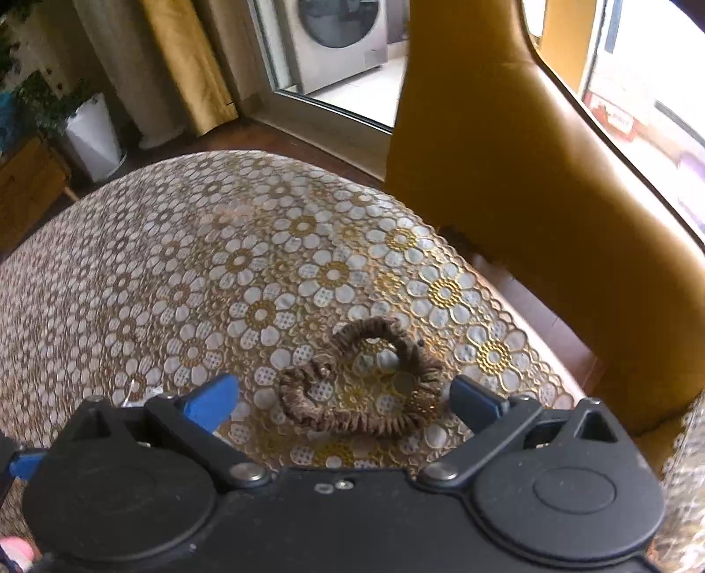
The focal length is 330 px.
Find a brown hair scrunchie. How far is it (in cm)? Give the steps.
Location: (297, 378)
Edges: (284, 369), (440, 381)
Span in pixels = √((440 − 284)² + (381 − 369)²) = 156 px
Real span ≈ 7.3 cm
Distance = focal length × real span / span in pixels = 330 × 7.3 / 156 = 15.4 cm
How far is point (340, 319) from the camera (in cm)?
17.4
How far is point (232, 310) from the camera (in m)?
0.18
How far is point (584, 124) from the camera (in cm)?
26.6
